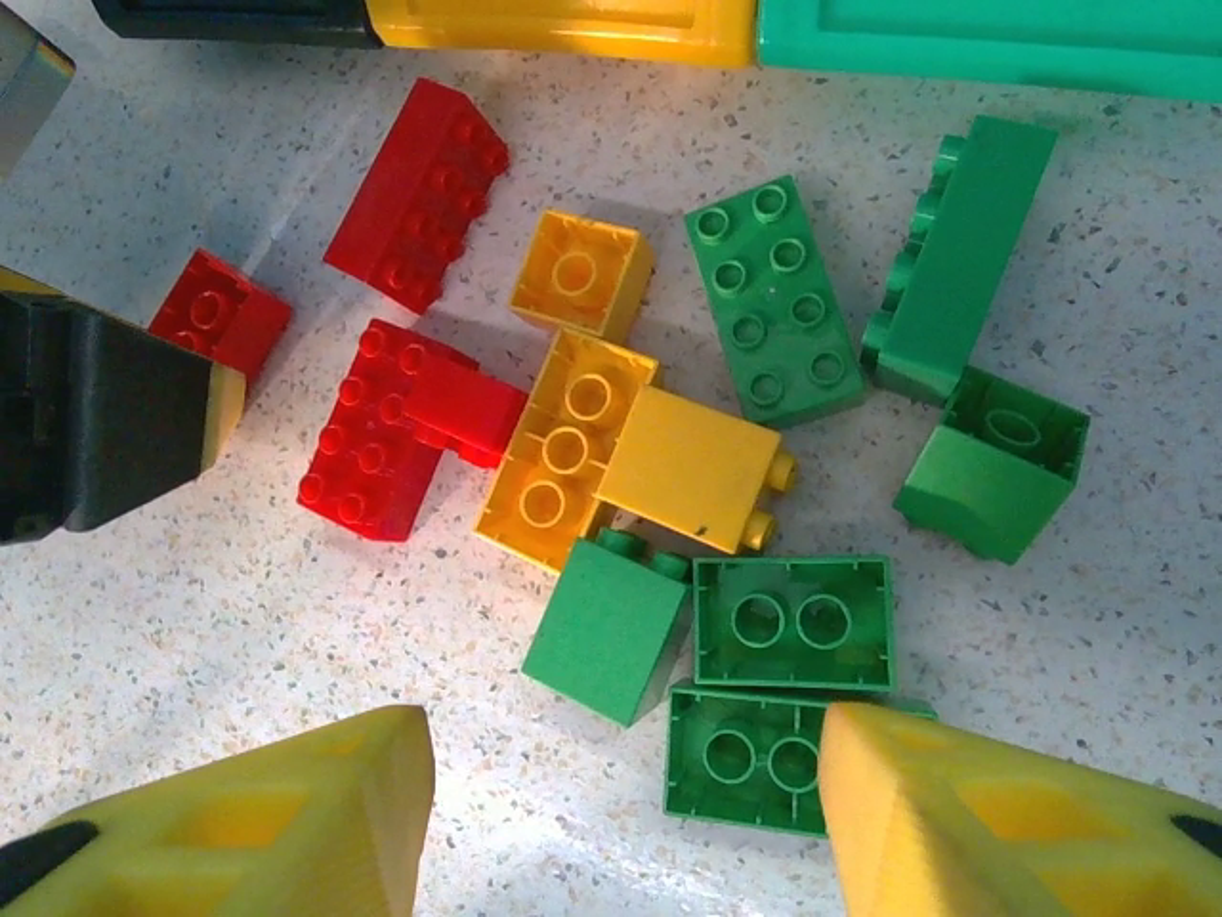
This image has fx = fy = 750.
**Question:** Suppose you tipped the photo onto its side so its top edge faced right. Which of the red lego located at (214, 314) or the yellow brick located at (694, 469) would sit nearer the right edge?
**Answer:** The red lego.

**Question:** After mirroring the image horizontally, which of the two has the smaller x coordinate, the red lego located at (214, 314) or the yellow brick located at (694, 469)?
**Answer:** The yellow brick.

